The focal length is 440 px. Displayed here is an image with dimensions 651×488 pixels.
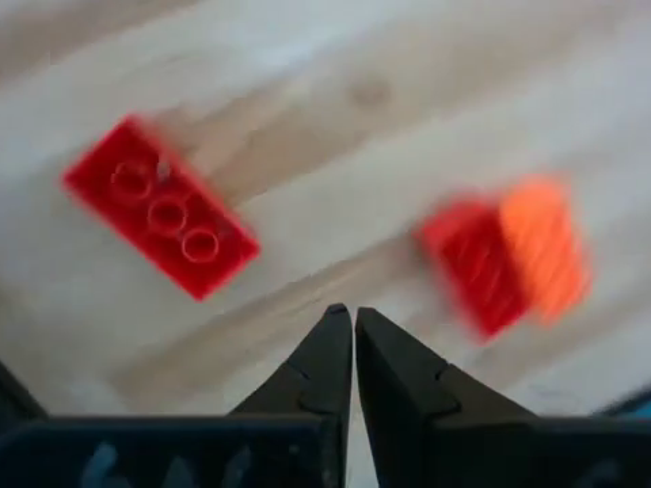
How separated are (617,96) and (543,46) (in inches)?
1.92

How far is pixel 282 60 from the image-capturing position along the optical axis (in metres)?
0.16

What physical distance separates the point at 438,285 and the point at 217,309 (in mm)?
106

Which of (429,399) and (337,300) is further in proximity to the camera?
(337,300)

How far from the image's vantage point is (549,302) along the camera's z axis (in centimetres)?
21.3

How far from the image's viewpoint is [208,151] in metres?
0.17

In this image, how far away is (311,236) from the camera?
190 mm

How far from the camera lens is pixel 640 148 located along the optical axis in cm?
21.6

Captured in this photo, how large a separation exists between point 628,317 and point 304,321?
19.7 centimetres

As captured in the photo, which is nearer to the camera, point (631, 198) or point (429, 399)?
point (429, 399)

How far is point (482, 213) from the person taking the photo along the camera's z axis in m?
0.19

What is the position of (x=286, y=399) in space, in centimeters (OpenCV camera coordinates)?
(-0.5, 2.2, 6.2)

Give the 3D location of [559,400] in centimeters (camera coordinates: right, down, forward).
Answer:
(14.6, 9.8, 27.5)

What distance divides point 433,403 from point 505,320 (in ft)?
0.53

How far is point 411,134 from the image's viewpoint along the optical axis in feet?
0.60

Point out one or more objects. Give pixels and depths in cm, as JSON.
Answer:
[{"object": "red block", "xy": [160, 222], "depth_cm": 15.3}]

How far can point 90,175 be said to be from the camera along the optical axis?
5.76 inches

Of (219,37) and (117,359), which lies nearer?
(219,37)
